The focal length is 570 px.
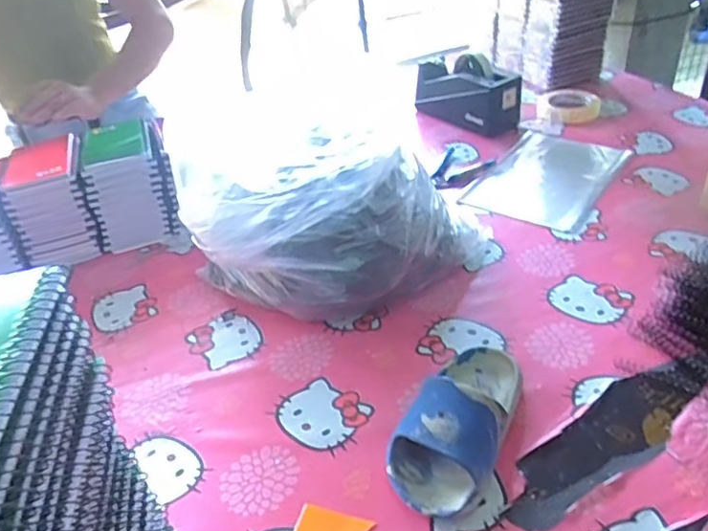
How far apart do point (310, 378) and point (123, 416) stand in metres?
0.185

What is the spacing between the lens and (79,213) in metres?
0.767

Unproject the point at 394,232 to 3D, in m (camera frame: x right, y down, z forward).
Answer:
(0.042, -0.035, 0.590)

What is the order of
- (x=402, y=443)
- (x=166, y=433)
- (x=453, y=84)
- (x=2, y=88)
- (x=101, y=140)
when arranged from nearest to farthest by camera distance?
(x=402, y=443) → (x=166, y=433) → (x=101, y=140) → (x=453, y=84) → (x=2, y=88)

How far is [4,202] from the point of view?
731mm

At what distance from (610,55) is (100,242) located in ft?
6.488

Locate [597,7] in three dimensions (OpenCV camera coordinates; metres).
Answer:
(0.481, -0.510, 1.106)

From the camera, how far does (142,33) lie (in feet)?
3.677

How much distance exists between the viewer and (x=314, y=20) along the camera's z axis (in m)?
1.858

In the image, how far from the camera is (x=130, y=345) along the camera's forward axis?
0.648 meters

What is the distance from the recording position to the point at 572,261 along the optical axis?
68.3cm

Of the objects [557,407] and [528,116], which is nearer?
[557,407]

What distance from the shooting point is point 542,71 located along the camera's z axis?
1.145m

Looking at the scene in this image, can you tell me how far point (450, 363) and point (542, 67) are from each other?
824mm

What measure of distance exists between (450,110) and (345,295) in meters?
0.590

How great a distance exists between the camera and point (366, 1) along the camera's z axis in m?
1.942

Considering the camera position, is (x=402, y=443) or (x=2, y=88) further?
(x=2, y=88)

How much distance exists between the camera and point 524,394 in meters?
0.534

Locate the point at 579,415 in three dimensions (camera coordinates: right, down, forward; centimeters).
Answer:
(20.2, 13.4, 50.7)

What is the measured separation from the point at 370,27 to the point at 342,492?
73.58 inches

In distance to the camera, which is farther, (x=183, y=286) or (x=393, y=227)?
(x=183, y=286)

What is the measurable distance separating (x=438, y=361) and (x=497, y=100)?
56.2 cm

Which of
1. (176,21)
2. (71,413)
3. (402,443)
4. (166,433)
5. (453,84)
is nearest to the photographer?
(71,413)
